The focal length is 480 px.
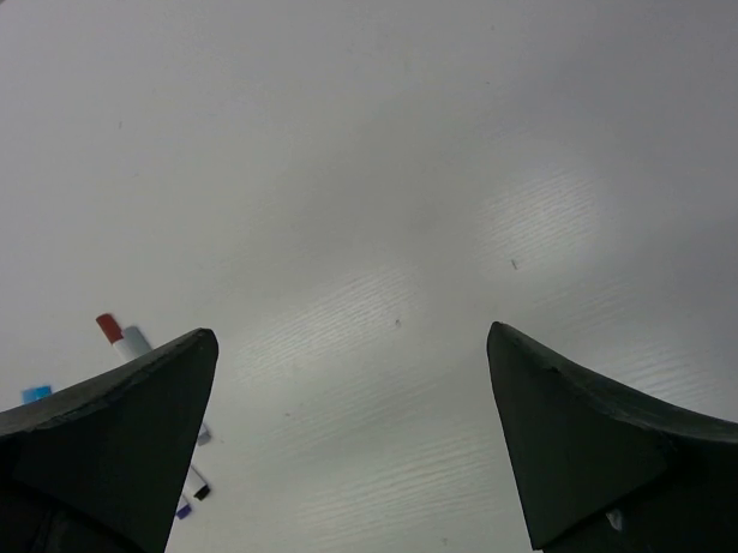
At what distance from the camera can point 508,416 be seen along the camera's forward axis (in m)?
0.130

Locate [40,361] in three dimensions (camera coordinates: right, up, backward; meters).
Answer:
(-0.308, -0.080, -0.438)

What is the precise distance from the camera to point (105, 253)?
42.0cm

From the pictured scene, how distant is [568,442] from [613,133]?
276mm

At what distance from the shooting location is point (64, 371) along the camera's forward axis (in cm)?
43.0

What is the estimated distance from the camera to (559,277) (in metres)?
0.313

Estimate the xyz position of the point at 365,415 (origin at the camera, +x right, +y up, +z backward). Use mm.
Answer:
(-3, -102, -348)

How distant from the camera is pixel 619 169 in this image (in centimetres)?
30.4

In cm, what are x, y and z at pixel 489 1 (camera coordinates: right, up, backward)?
(8.4, 19.3, -33.0)

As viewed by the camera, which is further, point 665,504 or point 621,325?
point 621,325

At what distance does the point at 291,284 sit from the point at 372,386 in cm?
10.0

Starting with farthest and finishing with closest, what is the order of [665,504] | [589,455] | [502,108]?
1. [502,108]
2. [589,455]
3. [665,504]

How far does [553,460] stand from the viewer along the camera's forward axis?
99 millimetres

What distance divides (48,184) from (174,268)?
0.165 metres

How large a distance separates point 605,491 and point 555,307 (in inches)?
9.89

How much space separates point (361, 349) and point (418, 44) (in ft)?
0.745

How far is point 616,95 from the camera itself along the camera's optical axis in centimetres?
30.6

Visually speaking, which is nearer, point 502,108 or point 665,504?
point 665,504

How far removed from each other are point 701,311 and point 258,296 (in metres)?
0.305

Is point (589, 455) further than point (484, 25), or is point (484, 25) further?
point (484, 25)

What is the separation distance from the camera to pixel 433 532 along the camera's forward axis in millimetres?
332

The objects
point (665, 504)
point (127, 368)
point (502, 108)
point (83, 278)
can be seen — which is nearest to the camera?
point (665, 504)

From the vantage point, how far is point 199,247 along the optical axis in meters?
0.393
